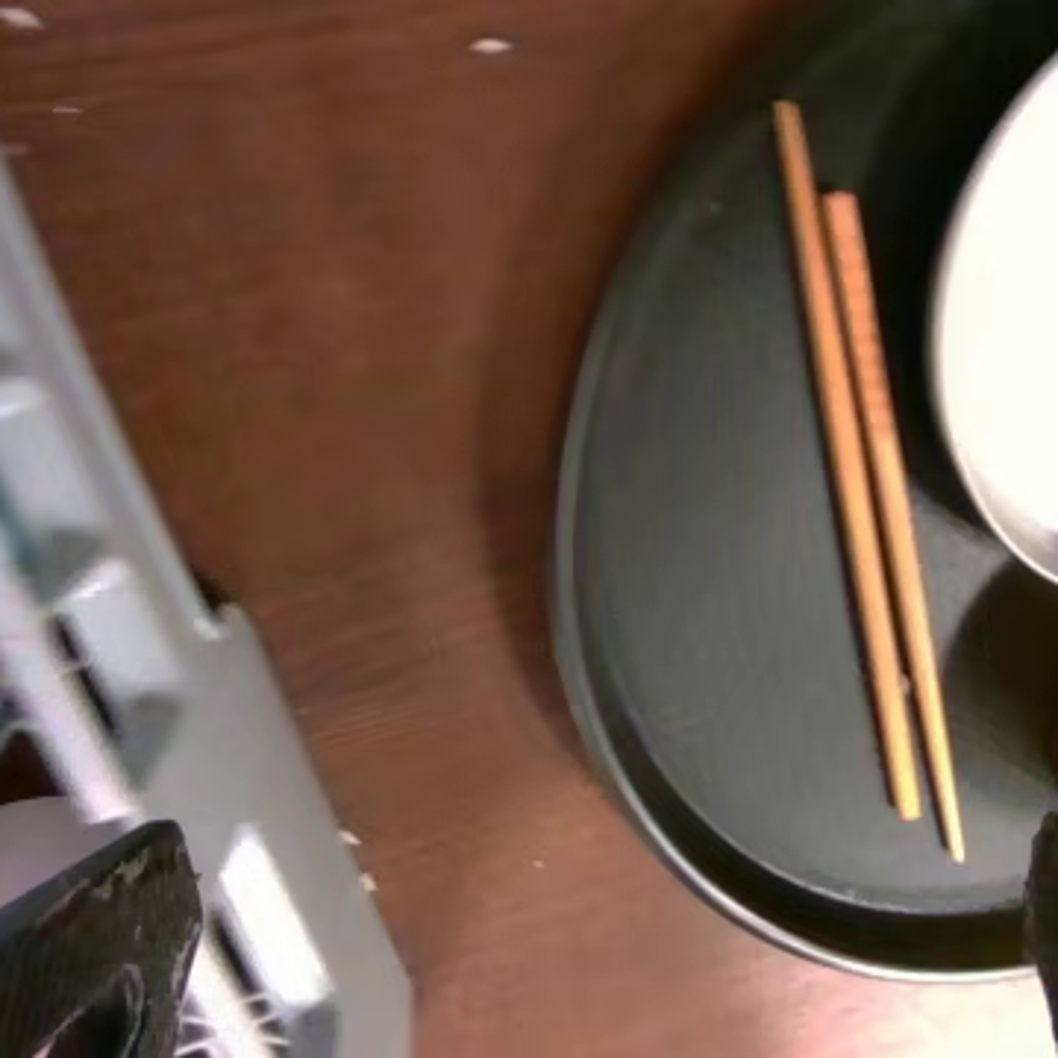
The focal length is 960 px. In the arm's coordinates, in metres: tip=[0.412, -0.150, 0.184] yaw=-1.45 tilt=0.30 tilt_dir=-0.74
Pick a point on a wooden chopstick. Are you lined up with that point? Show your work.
Wooden chopstick: at (797, 166)
Spot straight below the gripper: (464, 478)
Gap right in the image ~ 0.094 m
Gap up in the image ~ 0.087 m
Image right, in the arm's axes = (cos(yaw), sin(yaw)) = (cos(-1.45), sin(-1.45)) = (0.121, -0.993)
Image up, in the arm's axes = (-sin(yaw), cos(yaw)) = (0.993, 0.121)
Move = gap right * image right + gap up * image up = 0.094 * (0.121, -0.993) + 0.087 * (0.993, 0.121) = (0.098, -0.083) m
New position = tip + move = (0.412, -0.150) + (0.098, -0.083) = (0.510, -0.233) m
Length of the move = sqrt(0.098**2 + (-0.083)**2) = 0.128 m
Lined up (within 0.02 m)? 0.128 >= 0.02, so no
